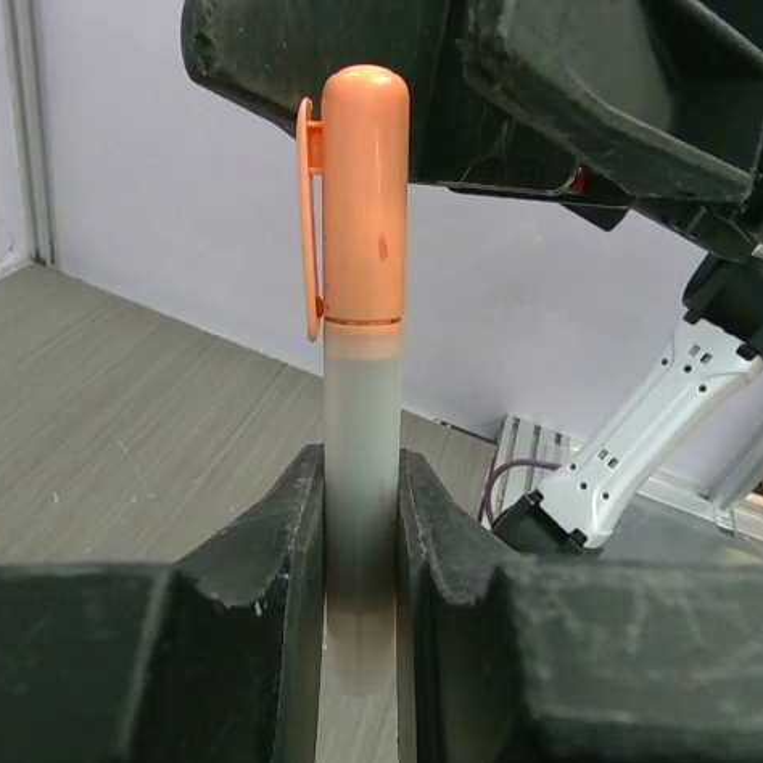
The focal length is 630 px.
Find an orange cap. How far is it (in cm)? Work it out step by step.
Location: (356, 145)
Opposite edges: (352, 66), (352, 324)
Apparent size = 324 - 66 = 258 px
Real size ~ 4.0 cm
Depth = focal length * real size / apparent size = 630 * 4.0 / 258 = 9.8 cm
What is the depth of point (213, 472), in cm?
67.8
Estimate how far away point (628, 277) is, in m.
0.711
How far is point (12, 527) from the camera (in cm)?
57.3
